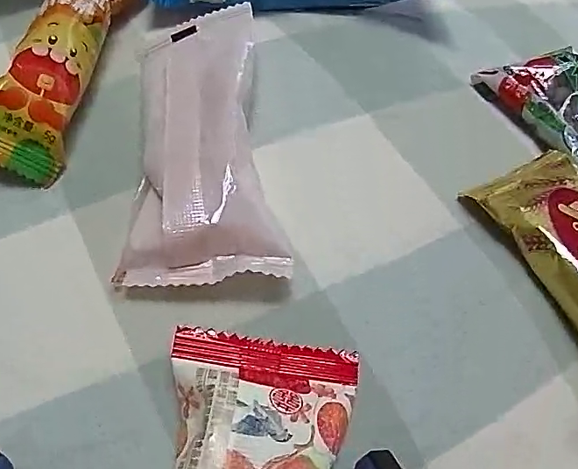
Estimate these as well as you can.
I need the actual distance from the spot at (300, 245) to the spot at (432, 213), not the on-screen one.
0.046 m
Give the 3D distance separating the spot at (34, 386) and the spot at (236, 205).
0.070 m
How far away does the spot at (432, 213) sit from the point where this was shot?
0.167 m
